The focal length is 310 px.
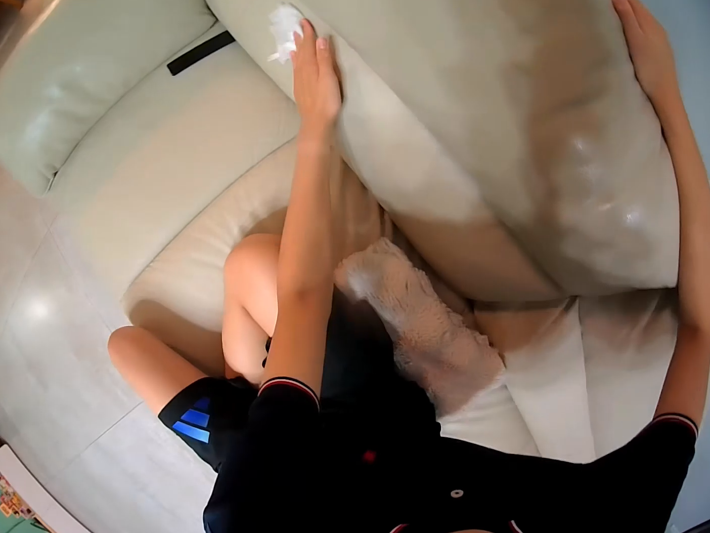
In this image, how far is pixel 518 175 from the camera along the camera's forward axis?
27.5 cm

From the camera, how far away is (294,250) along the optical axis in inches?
15.57

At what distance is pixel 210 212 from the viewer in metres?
0.522

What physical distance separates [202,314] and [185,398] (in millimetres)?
163

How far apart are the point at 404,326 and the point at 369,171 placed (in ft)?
0.863

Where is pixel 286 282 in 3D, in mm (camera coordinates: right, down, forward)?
(-88, 20, 391)

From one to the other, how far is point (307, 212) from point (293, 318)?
138 mm

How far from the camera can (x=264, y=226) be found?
0.528 metres

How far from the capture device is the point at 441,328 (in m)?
0.515

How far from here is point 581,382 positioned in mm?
447

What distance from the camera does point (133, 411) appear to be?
0.934m

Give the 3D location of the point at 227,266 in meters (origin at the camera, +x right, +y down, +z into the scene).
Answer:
(-0.207, 0.001, 0.480)

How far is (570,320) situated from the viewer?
440mm

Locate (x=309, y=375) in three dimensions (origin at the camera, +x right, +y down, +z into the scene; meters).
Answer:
(-0.050, 0.124, 0.336)

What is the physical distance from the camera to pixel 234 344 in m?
0.496

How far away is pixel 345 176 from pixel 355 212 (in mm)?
69

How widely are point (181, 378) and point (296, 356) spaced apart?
27.0 cm
